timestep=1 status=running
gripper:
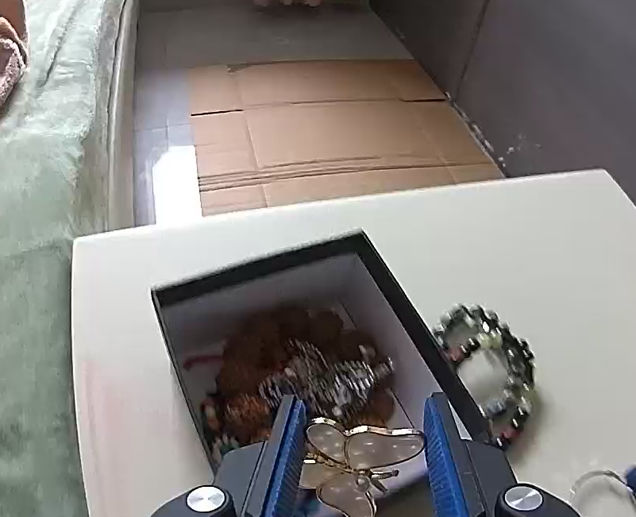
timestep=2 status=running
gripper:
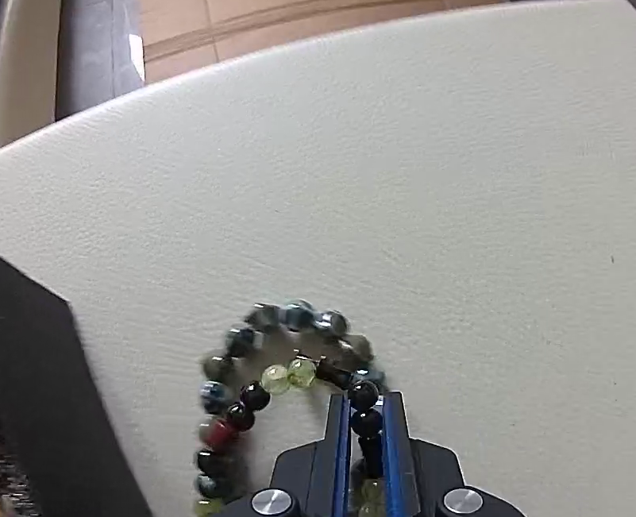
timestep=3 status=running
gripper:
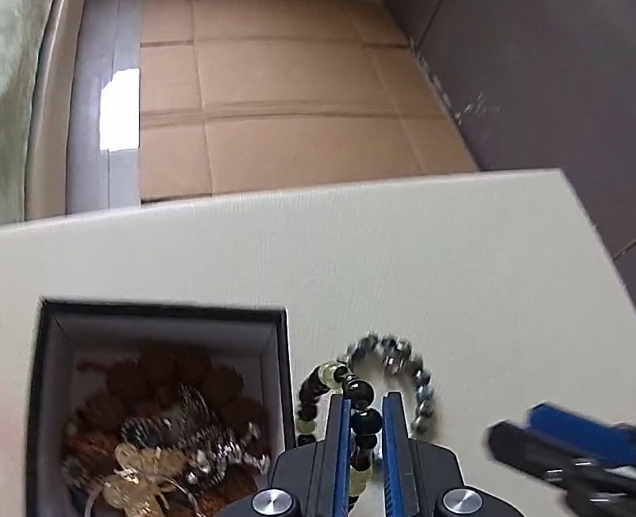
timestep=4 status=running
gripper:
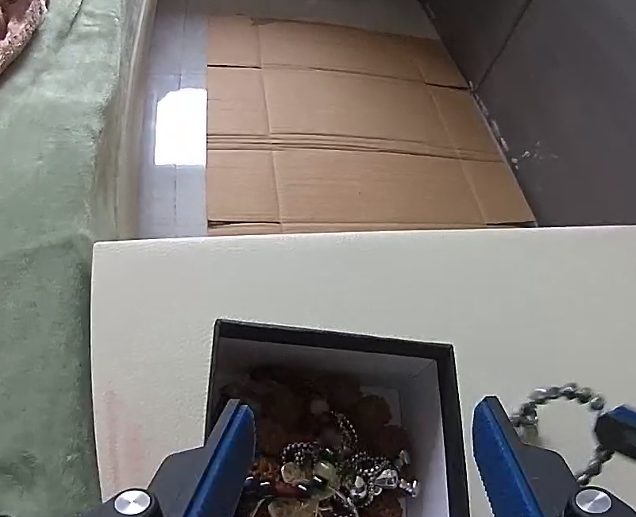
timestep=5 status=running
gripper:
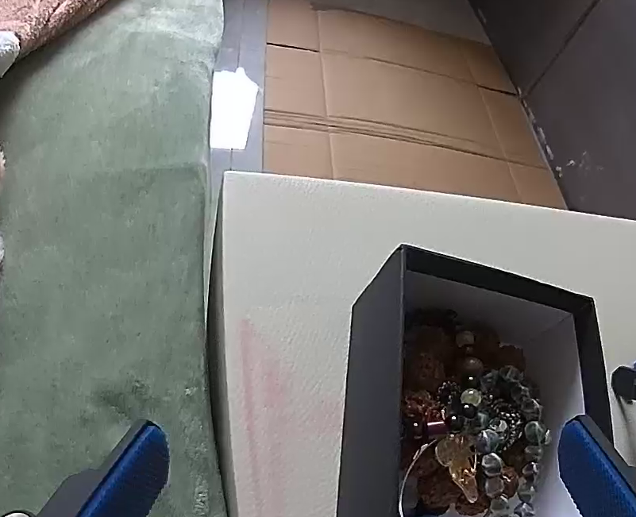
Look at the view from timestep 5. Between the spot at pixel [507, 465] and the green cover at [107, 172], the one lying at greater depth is the green cover at [107, 172].
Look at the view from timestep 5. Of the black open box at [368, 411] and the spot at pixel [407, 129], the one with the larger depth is the spot at pixel [407, 129].
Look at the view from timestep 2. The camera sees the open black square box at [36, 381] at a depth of 10 cm.
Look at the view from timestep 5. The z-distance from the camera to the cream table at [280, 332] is 22 cm.
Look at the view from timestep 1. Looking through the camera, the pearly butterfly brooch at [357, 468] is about 12 cm away.
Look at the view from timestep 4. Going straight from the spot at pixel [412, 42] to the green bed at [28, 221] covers 129 cm.
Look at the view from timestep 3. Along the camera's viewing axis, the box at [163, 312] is 20 cm out.
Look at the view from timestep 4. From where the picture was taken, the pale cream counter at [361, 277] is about 29 cm away.
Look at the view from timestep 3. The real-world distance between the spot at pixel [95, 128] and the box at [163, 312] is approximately 80 cm.
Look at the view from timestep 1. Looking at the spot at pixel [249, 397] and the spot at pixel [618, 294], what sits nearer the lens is the spot at pixel [249, 397].
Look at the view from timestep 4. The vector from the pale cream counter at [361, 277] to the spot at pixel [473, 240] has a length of 9 cm.
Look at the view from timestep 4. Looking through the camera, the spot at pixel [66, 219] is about 28 cm away.
